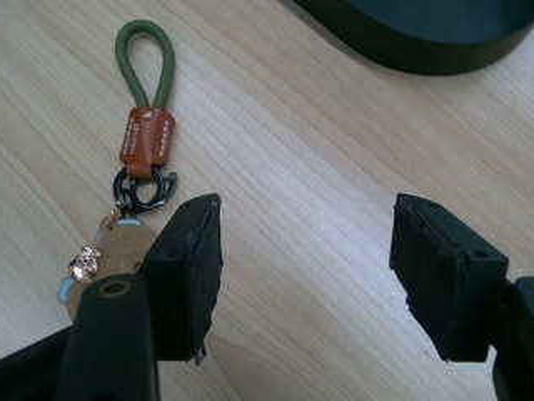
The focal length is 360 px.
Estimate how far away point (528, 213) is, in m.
0.195
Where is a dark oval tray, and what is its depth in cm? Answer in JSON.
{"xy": [473, 27], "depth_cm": 22.8}
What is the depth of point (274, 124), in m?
0.211
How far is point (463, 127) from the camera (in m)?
0.210
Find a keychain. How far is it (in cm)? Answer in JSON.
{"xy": [109, 258], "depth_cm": 18.6}
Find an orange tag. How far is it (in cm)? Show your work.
Pixel: (151, 121)
Edges: (124, 139), (167, 147)
Span in pixels = √((167 - 124)² + (147 - 139)²) = 44 px
True span ≈ 2.4 cm
Distance = focal length × true span / span in pixels = 360 × 2.4 / 44 = 19.6 cm
